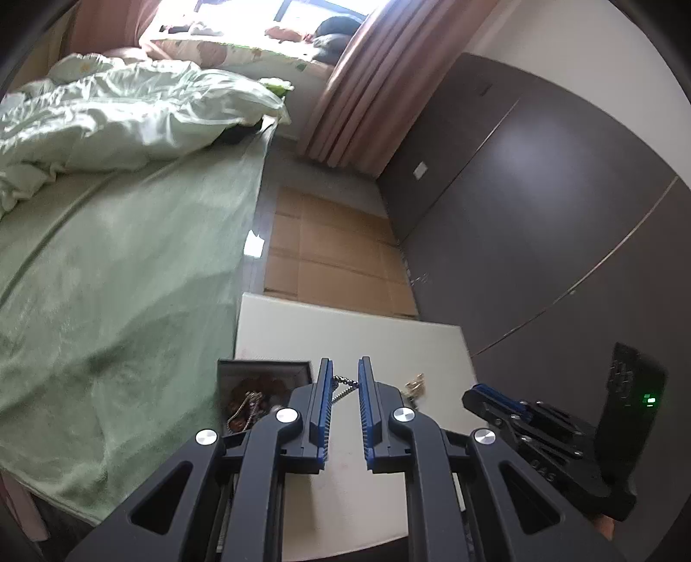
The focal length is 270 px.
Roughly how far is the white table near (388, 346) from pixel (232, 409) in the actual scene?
27.6 centimetres
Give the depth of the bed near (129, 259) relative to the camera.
30.1 centimetres
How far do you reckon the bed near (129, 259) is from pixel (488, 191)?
115.2 centimetres
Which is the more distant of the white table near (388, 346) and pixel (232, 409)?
The white table near (388, 346)
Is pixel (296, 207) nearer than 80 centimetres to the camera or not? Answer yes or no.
No
